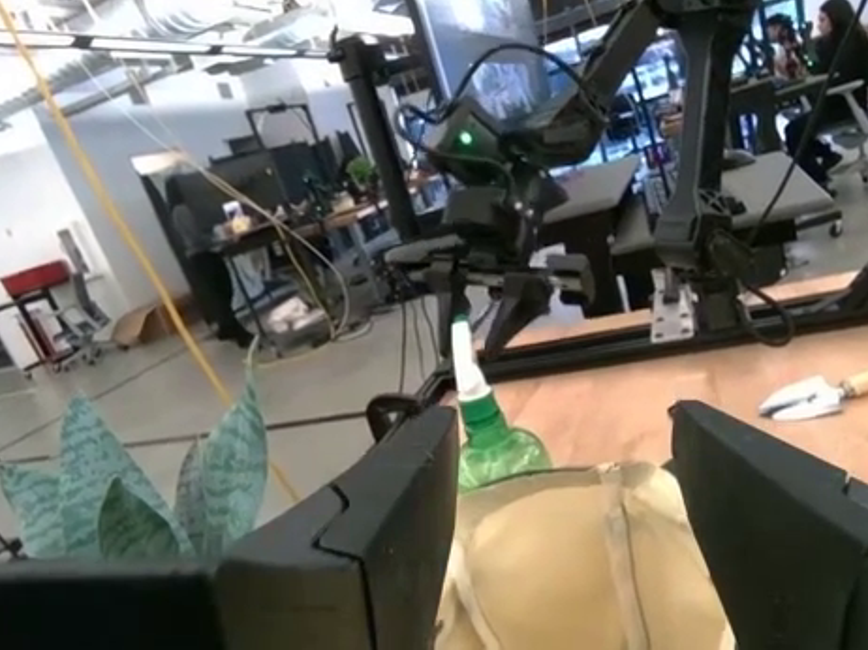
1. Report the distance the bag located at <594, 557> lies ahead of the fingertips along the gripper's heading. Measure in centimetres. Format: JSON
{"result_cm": 15.2}
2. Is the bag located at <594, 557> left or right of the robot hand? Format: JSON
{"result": "right"}
